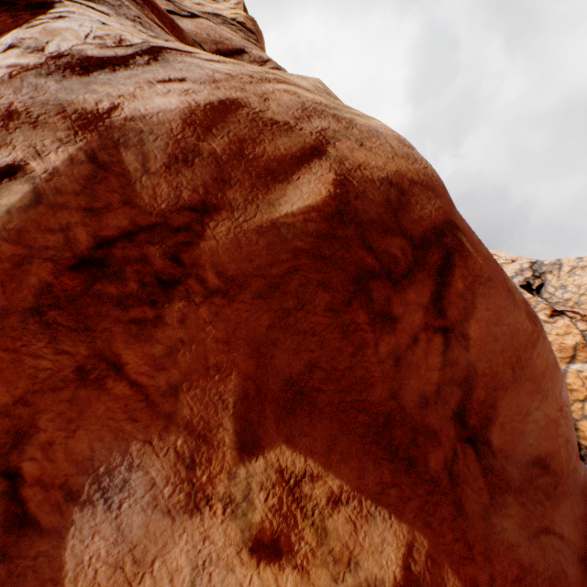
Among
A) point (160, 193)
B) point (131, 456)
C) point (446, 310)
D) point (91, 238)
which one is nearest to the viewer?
point (131, 456)

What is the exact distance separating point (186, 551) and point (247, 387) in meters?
1.43

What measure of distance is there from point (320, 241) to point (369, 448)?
249cm

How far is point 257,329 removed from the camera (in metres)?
3.34

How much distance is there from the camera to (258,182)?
363cm

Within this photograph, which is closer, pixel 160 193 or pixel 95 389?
pixel 95 389

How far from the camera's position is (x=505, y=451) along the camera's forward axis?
4.12 metres

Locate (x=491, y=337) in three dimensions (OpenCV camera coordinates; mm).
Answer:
(2828, 623, 4199)

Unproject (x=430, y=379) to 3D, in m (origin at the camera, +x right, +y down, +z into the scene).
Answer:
(1.78, 1.11, 3.80)

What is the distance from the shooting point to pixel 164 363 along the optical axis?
3.02m

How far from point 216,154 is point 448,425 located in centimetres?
452

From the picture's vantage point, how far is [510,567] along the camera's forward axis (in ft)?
11.2

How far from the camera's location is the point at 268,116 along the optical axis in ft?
13.3

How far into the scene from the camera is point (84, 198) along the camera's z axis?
10.6 feet

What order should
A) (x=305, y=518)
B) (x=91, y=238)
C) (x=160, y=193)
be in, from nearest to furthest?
1. (x=305, y=518)
2. (x=91, y=238)
3. (x=160, y=193)

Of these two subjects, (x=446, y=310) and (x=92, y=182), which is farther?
(x=446, y=310)

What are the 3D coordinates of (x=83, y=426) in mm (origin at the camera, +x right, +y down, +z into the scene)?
(-1905, 1205, 2668)

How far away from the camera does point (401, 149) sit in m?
4.53

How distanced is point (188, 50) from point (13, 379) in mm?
5661

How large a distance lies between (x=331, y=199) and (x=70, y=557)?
13.9ft

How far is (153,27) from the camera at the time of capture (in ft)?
21.2

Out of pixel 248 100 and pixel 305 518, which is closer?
pixel 305 518

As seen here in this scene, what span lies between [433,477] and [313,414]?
1620 mm
